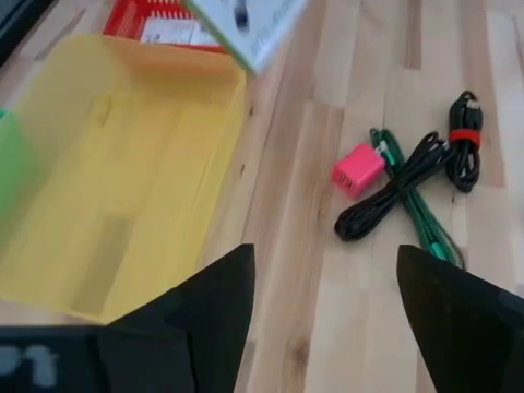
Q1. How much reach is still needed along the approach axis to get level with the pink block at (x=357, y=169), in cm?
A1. 22.5 cm more.

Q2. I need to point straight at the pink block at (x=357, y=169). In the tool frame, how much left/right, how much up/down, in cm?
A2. Go 4.6 cm right and 3.1 cm down.

